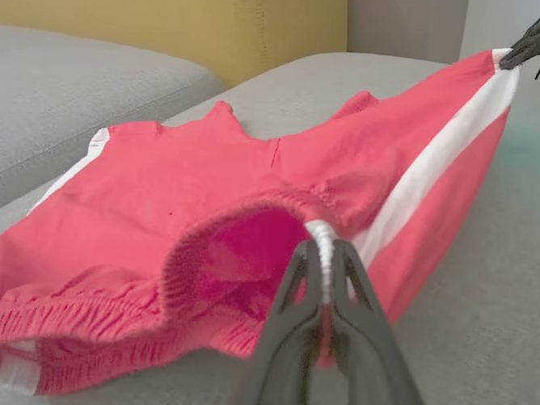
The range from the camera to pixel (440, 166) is 0.201 m.
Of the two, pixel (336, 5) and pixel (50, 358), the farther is pixel (336, 5).
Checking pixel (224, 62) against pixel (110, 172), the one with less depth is pixel (110, 172).
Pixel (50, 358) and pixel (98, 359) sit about 0.026 m from each other.
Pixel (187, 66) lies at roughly 0.684 m from the camera.
